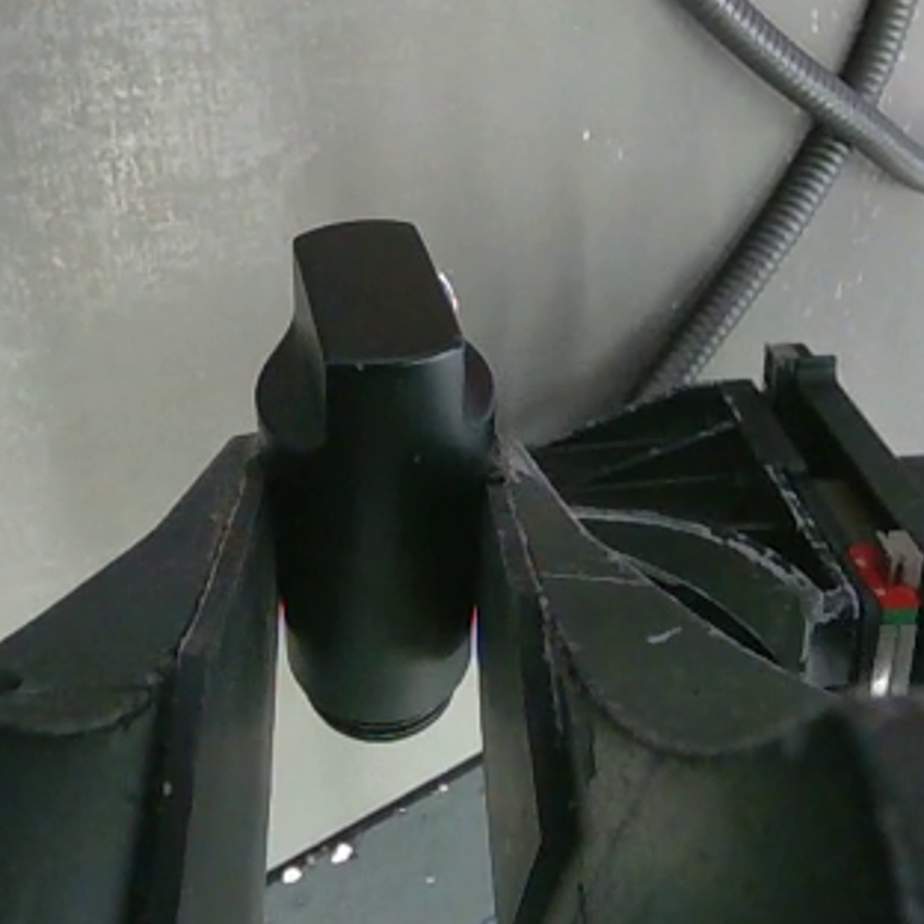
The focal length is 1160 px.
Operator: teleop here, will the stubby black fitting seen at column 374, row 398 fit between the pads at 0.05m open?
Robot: yes
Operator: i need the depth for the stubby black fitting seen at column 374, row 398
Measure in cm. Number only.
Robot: 10.8
